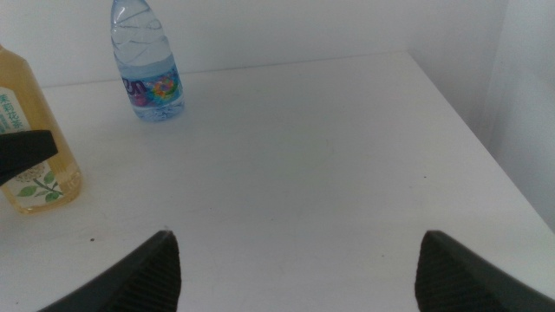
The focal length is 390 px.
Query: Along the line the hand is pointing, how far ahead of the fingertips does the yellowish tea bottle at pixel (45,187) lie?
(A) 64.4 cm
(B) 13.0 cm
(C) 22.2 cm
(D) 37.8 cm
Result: C
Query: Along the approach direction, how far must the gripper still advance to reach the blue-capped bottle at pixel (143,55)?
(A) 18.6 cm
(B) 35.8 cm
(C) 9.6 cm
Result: B
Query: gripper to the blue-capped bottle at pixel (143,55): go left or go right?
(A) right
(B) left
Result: B
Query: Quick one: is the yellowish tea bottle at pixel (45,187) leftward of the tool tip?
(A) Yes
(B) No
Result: A
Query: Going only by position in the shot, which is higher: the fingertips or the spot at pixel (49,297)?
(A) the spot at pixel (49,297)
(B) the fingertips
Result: B
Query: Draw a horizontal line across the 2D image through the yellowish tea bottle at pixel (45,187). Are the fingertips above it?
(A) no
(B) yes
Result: A
